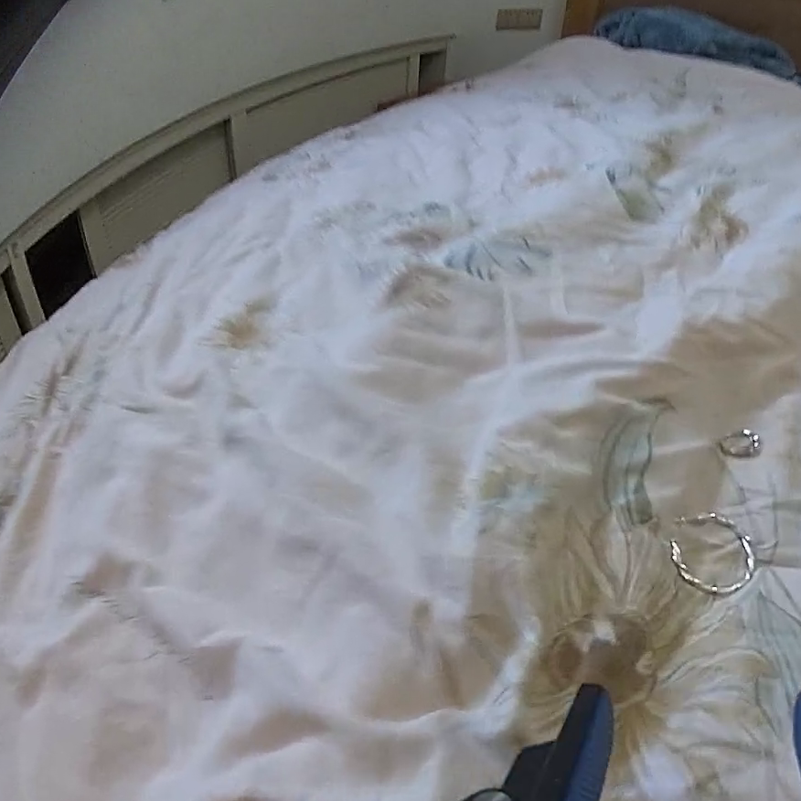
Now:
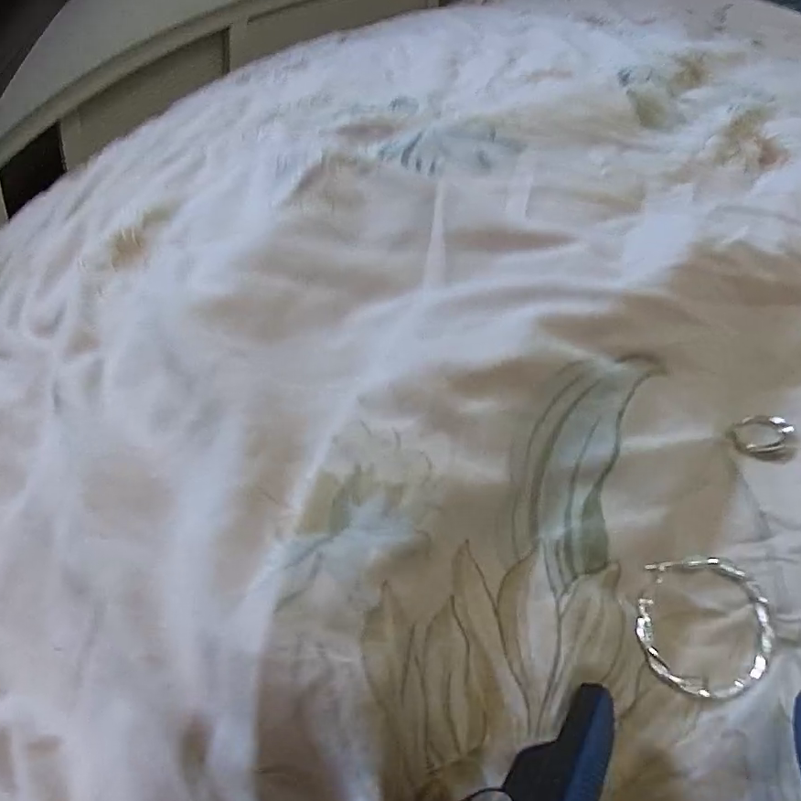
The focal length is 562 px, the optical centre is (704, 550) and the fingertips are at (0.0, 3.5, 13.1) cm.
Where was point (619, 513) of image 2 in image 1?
[655, 489]
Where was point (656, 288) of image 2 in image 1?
[662, 356]
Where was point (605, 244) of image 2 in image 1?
[624, 327]
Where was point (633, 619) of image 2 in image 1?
[669, 548]
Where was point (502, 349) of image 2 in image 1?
[577, 401]
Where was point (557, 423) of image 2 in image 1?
[613, 442]
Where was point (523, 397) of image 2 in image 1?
[592, 428]
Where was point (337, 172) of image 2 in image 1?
[423, 281]
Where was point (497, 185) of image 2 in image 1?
[540, 286]
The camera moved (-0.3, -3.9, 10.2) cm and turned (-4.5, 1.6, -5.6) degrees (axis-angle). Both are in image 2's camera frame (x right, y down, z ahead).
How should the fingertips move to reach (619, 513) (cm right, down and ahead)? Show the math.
Match in image 1: (655, 489)
Lens distortion: small
Corrected for the turn = (655, 489) rotated by (4.5, -1.6, 5.6) degrees = (647, 438)
Parallax in y = 438 - 513 = -75 px
Pixels from centre = 438 - 550 = -112 px
Depth = (focal length × move down - pixels from centre × move ahead) / parallax = (562 × (-3.9) - (-112) × 10.2) / (-75) = (-2191.8 - (-1142.4)) / (-75) = -1049.4 / (-75) = 14.0 cm
Right of the camera = (x - centre x) × depth / focal length = (619 - 704) × 14.0 / 562 = -2.1 cm
Down from the camera = (y - centre y) × depth / focal length = (513 - 550) × 14.0 / 562 = -0.9 cm
Offset = (right, down, depth) - fingertips = (-2.1, -0.9, 14.0) - (0.0, 3.5, 13.1) = (-2.1, -4.4, 0.9) cm
If I closed now, would that point be between the fingertips? no
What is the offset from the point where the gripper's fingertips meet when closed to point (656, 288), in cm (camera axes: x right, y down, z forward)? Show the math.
Match in image 1: (662, 356)
Lens distortion: too large to triangulate
Depth by eye ≈ 16.4 cm
Right of the camera ≈ -1.5 cm
Down from the camera ≈ -8.3 cm
Offset = (right, down, depth) - fingertips = (-1.5, -8.3, 16.4) - (0.0, 3.5, 13.1) = (-1.5, -11.8, 3.3) cm
If I closed now, would that point be between the fingertips? no
